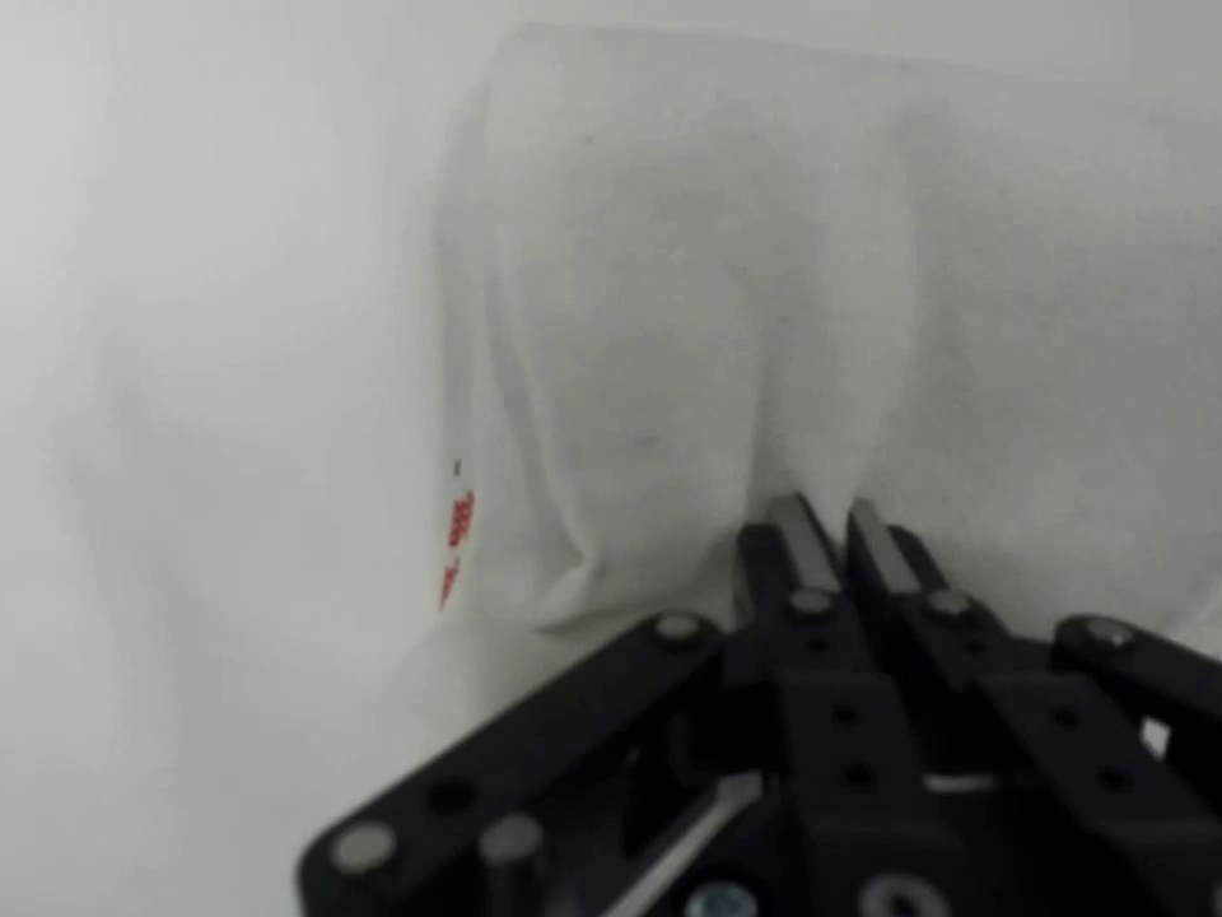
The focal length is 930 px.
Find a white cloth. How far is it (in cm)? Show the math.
Location: (943, 291)
Edges: (942, 563), (958, 70)
Size in pixels = sqrt((958 - 942)^2 + (563 - 70)^2) = 493 px
Real size ≈ 8.3 cm
Distance from the camera = focal length * real size / size in pixels = 930 * 8.3 / 493 = 15.7 cm
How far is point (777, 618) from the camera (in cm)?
12.9
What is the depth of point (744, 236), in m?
0.158
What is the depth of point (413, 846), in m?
0.086
